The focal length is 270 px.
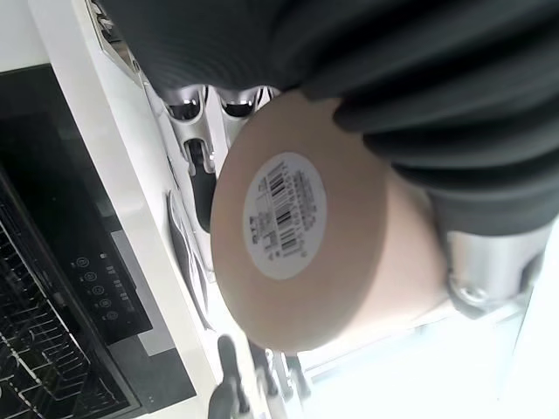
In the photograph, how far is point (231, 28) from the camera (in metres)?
0.060

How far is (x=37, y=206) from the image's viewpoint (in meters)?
0.337

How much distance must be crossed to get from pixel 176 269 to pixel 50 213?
0.168 metres

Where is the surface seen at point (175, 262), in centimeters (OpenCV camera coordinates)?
(-16.2, 5.5, 40.0)

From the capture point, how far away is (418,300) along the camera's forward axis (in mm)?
73

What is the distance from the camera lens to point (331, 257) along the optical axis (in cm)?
7.1

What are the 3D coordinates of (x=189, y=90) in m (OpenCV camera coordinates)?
(-0.034, -0.048, 0.096)

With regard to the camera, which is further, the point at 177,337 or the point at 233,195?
the point at 177,337

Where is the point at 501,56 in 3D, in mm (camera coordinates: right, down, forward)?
(33, -26, 42)

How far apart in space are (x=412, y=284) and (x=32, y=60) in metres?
0.411

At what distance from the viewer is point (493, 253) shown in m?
0.065

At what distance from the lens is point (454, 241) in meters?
0.068

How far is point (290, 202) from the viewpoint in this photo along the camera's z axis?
0.268 ft

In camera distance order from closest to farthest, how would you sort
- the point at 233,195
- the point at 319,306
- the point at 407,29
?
the point at 407,29 < the point at 319,306 < the point at 233,195

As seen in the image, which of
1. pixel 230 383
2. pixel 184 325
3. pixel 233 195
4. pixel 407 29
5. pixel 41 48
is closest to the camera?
pixel 407 29

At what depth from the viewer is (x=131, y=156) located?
32.0 cm

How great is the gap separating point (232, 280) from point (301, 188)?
46 millimetres

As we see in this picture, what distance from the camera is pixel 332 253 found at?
7.1 cm

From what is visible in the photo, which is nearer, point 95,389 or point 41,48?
point 41,48

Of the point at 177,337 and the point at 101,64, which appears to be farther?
the point at 177,337

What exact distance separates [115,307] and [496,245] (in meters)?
0.482

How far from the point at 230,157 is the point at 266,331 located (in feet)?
0.214

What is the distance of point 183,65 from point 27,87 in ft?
1.149
